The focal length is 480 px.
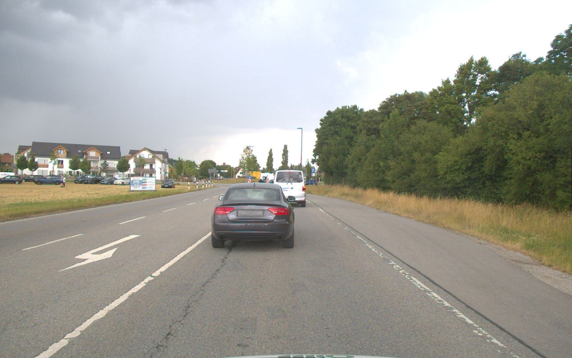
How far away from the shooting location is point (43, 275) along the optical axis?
761cm

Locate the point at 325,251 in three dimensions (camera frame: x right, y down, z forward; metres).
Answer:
(0.73, 1.52, 10.17)

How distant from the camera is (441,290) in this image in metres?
6.73

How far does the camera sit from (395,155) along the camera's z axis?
143ft

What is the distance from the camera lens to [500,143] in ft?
77.2

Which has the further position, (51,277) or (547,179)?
(547,179)

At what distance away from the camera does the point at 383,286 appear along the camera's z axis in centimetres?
690

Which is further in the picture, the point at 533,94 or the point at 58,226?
the point at 533,94

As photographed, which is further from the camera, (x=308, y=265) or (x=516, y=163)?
(x=516, y=163)

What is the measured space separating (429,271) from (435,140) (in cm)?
2741

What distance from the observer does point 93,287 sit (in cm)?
670

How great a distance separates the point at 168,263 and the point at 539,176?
18.6 m

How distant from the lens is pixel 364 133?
58.1 metres

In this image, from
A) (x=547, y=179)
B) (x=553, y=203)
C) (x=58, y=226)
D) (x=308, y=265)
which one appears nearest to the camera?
(x=308, y=265)

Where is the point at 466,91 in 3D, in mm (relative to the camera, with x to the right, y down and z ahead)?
(16406, -7546, 44998)

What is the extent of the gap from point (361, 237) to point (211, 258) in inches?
194

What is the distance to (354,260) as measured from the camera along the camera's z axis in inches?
361

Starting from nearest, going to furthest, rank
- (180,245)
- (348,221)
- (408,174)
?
(180,245), (348,221), (408,174)

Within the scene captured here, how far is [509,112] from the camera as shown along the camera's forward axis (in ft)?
82.0

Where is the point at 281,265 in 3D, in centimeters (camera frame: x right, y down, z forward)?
(-17, 153, 865)

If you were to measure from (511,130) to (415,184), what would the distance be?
14780 millimetres

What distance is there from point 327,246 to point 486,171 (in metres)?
19.6

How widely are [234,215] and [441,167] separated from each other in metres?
23.2
